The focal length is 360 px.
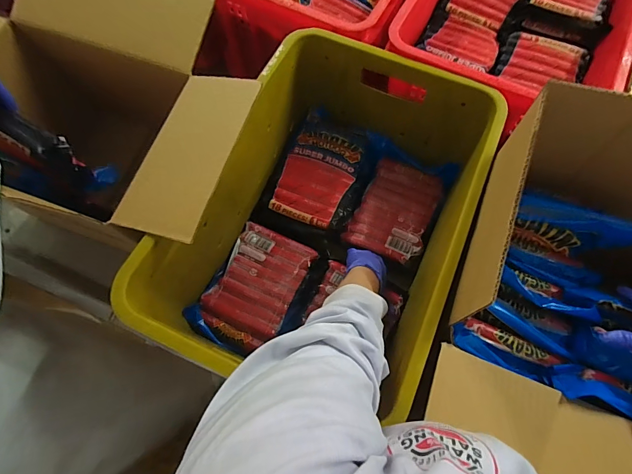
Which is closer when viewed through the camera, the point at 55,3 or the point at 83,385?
the point at 55,3

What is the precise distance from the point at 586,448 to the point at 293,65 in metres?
0.63

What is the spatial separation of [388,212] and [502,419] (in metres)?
0.39

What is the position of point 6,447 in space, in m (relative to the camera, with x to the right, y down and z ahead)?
(-0.453, 0.309, 0.547)

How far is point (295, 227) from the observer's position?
0.68m

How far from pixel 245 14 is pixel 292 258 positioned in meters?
0.47

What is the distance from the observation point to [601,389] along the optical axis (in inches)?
14.61

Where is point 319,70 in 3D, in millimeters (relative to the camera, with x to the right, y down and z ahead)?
(8, -291, 623)

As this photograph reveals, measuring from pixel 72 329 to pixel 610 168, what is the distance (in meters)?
0.93

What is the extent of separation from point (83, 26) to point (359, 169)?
0.49m

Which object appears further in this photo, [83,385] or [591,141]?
[83,385]

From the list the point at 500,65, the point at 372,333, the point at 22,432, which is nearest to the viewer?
the point at 372,333

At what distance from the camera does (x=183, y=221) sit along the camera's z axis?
0.43 metres

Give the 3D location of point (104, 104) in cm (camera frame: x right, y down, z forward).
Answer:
(-42.7, -26.9, 74.5)

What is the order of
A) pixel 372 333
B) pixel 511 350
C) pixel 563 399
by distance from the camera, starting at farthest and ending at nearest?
pixel 511 350, pixel 563 399, pixel 372 333

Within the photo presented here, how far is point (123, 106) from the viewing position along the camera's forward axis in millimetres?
767

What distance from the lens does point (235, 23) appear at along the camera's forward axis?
714 millimetres

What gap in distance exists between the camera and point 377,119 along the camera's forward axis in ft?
2.19

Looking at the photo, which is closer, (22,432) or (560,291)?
(560,291)

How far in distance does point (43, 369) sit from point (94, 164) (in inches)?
15.83

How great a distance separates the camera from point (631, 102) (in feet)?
1.18

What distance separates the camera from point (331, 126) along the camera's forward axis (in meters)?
0.70

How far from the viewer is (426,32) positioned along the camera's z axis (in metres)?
0.67
